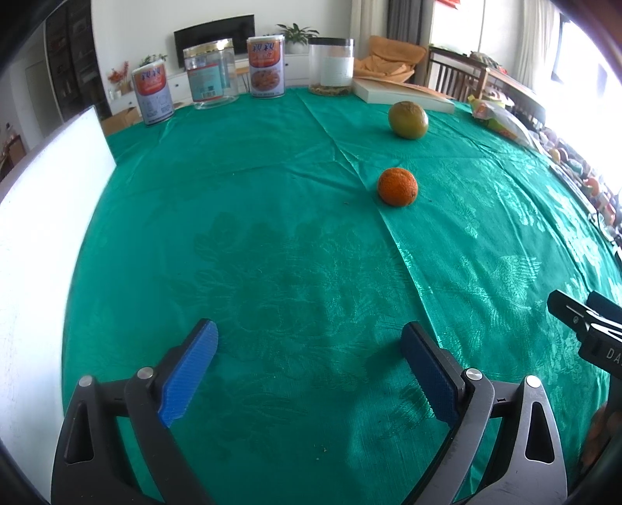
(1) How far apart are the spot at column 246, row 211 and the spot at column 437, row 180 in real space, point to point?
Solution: Around 178 millimetres
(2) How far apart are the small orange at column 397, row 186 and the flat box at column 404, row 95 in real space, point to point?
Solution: Around 319 millimetres
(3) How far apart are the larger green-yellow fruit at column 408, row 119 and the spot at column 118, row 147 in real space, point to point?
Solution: Around 445 millimetres
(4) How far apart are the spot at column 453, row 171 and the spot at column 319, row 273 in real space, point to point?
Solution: Around 200 millimetres
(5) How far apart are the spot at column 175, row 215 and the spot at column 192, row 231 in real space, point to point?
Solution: Around 29 millimetres
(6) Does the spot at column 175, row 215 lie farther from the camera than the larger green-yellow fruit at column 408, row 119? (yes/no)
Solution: No
